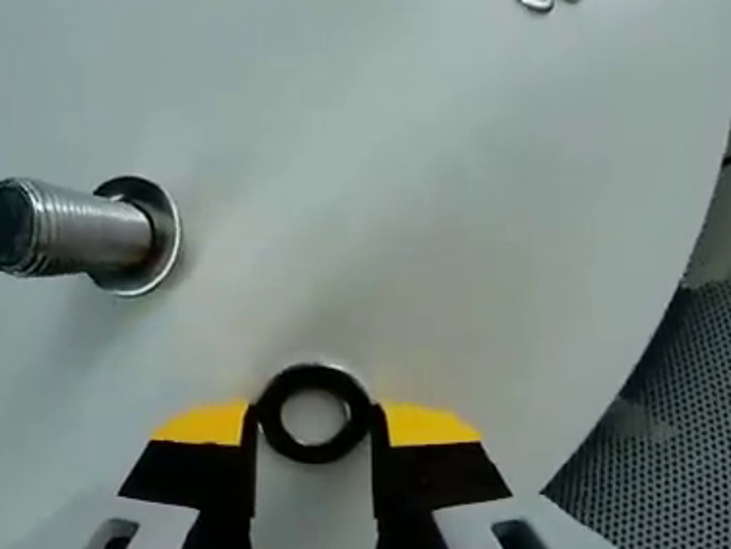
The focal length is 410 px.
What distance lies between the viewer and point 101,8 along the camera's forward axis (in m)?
0.11

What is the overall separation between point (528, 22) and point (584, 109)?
1.58 inches

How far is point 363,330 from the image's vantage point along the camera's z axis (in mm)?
127

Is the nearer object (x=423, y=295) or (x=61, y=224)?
(x=61, y=224)

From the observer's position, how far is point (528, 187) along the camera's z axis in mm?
132

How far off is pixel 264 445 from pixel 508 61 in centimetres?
15.8

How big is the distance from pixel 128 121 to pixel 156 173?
0.073 ft

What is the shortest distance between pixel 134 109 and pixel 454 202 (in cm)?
11.1

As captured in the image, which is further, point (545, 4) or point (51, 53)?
point (545, 4)

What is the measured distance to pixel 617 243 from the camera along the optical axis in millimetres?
139

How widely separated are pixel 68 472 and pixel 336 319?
12.4 cm

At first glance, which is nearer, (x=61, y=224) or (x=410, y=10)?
(x=61, y=224)

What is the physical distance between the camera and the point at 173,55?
0.11 meters

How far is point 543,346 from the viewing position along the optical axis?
0.446 ft

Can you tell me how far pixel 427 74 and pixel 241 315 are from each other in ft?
0.33

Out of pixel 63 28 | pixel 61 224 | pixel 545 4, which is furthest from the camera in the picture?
pixel 545 4

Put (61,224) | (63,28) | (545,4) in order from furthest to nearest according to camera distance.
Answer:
(545,4) → (63,28) → (61,224)

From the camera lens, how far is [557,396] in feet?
0.45

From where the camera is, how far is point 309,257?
0.12 metres

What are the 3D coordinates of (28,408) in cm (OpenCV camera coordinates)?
(-12.6, 5.8, 11.3)

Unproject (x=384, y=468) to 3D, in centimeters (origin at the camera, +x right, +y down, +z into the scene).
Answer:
(0.5, 4.0, 7.8)

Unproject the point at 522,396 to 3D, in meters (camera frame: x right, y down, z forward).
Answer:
(0.057, 0.044, 0.136)

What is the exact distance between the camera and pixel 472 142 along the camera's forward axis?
129 millimetres
